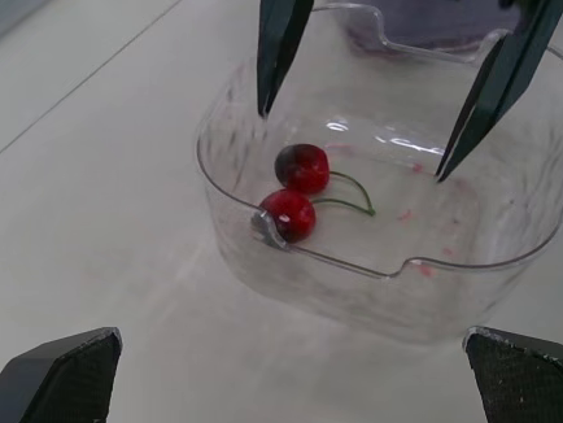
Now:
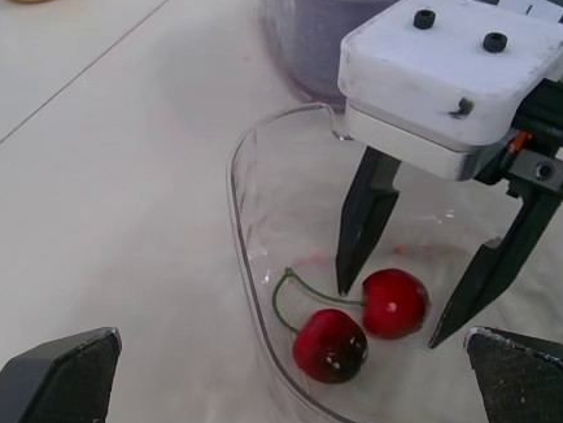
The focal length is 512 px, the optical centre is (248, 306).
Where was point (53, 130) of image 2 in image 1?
[128, 71]
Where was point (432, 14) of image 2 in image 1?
out of view
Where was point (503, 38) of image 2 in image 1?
out of view
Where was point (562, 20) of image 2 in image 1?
out of view
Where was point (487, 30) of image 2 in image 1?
out of view
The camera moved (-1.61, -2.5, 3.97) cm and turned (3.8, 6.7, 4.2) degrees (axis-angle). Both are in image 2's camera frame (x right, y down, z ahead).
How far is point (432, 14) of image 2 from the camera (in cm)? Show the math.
Same point in image 1: out of view, so can't triangulate
Estimated depth ≈ 12.3 cm
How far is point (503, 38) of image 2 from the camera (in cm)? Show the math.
Same point in image 1: out of view, so can't triangulate
Estimated depth ≈ 11.7 cm
